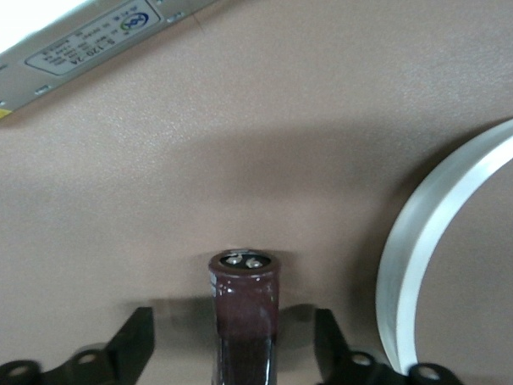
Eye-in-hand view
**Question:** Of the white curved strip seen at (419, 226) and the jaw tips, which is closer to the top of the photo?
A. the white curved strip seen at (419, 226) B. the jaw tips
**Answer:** A

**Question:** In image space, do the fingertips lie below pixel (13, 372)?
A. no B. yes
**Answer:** A

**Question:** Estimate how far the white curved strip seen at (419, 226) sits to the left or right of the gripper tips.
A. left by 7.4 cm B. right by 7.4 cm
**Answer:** B

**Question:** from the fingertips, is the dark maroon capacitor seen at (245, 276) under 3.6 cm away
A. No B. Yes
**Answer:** A

